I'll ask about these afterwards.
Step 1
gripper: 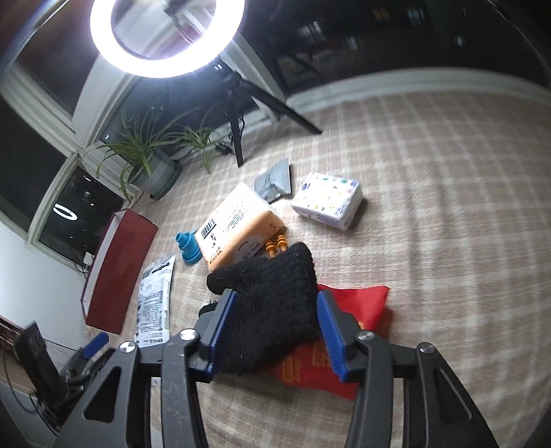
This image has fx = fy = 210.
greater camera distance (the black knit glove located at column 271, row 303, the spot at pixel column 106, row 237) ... the spot at pixel column 106, row 237
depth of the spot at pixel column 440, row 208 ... 18.1cm
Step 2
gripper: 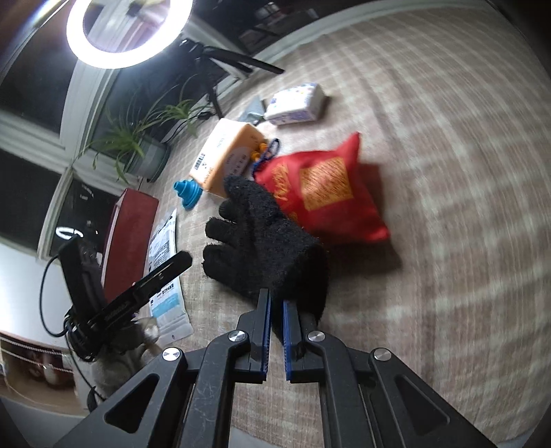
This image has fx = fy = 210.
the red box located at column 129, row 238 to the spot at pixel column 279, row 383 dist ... 47.3cm
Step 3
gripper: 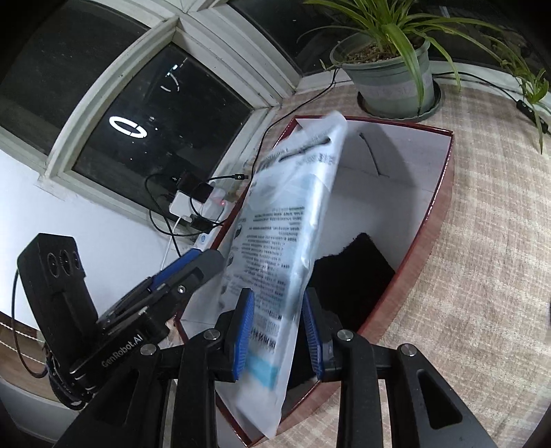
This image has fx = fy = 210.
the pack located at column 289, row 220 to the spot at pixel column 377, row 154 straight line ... 15.0cm
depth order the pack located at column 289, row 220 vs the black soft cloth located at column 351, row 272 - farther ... the black soft cloth
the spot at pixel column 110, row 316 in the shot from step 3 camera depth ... 13.1cm
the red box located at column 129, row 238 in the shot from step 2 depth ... 43.7cm
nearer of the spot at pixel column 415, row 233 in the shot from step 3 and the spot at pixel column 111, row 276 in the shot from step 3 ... the spot at pixel column 415, row 233 in the shot from step 3
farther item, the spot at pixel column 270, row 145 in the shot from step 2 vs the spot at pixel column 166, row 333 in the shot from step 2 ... the spot at pixel column 166, row 333 in the shot from step 2
